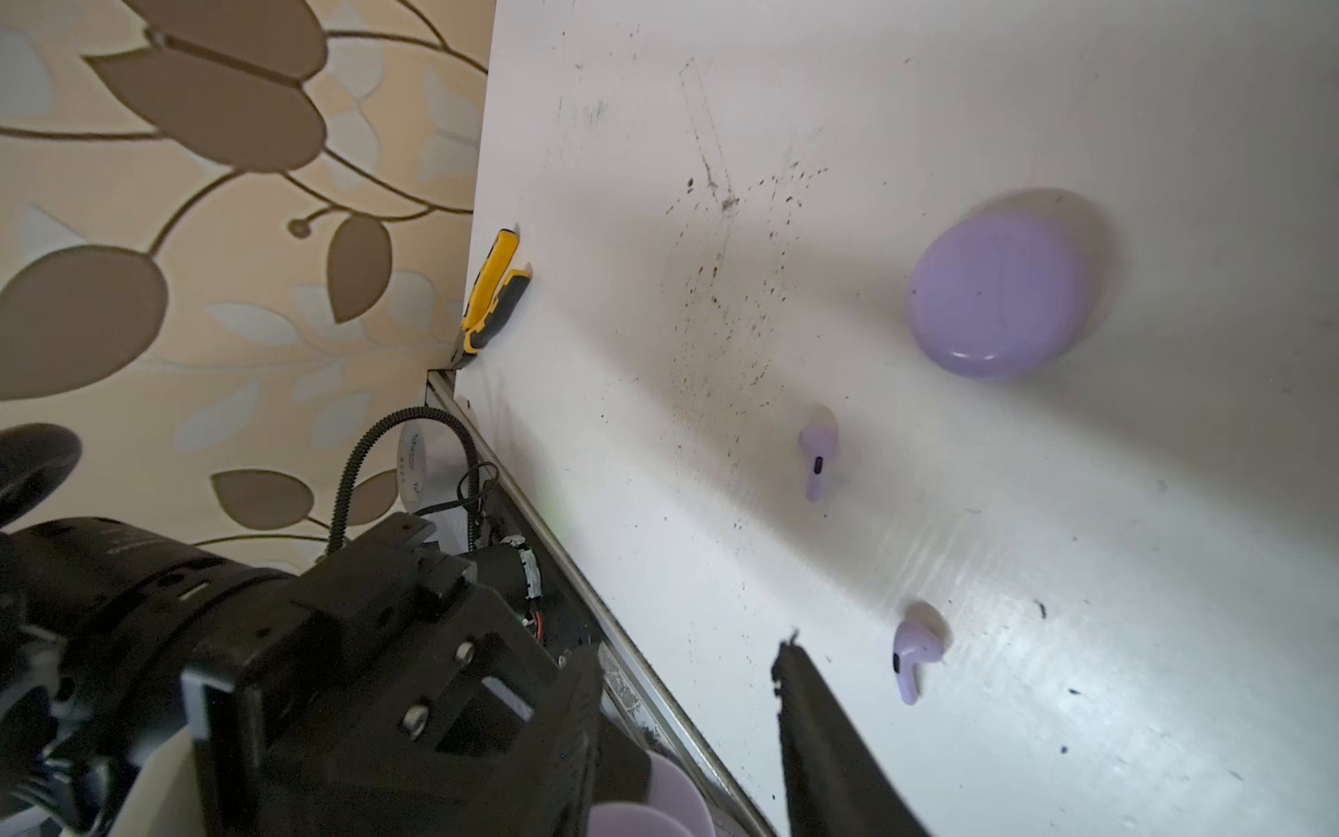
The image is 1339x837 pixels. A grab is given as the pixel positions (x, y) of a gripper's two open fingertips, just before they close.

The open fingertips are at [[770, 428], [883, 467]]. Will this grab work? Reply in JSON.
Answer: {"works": true}

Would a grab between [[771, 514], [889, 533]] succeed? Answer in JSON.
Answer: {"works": false, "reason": "misses"}

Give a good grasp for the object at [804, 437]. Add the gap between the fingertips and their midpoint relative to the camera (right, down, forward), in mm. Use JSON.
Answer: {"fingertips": [[781, 432], [865, 469]], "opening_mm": 42, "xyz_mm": [59, 18, 206]}

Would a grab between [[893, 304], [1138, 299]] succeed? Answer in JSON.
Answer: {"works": true}

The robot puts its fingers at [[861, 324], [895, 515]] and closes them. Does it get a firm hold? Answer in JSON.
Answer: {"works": false, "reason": "misses"}

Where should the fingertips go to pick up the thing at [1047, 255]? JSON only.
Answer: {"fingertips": [[937, 398], [1067, 186]]}

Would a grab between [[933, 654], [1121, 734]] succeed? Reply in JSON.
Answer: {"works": false, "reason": "finger_hits_object"}

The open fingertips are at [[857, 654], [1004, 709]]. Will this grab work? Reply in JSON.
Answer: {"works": true}

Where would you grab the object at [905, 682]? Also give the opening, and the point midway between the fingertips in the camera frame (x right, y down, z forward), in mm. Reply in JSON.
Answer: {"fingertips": [[876, 630], [979, 669]], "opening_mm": 37, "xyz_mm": [90, 86, 178]}

